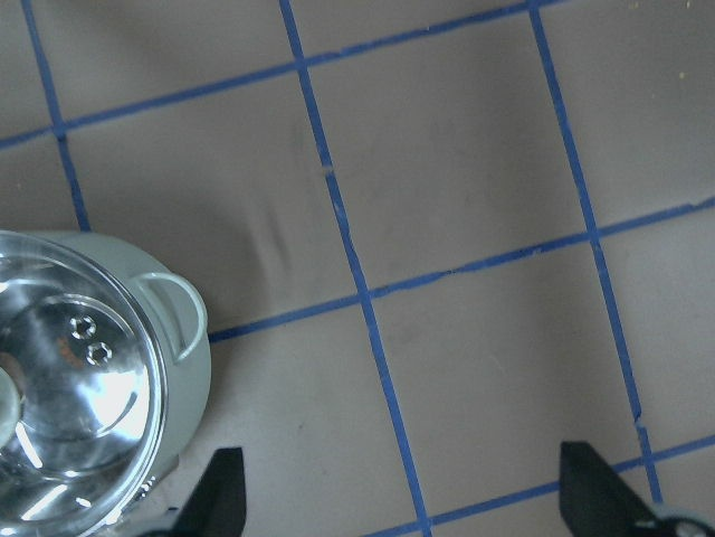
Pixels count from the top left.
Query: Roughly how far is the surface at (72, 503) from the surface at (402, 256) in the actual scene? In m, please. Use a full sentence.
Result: The vector from the surface at (72, 503) to the surface at (402, 256) has a length of 0.352 m.
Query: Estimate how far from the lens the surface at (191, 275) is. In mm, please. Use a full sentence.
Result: From where the picture was taken, the surface at (191, 275) is about 506 mm away.
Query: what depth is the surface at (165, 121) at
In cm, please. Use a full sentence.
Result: The z-distance from the camera to the surface at (165, 121) is 50.2 cm.
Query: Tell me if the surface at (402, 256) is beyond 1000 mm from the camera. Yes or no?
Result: No
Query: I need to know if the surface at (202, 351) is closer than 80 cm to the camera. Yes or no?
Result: Yes
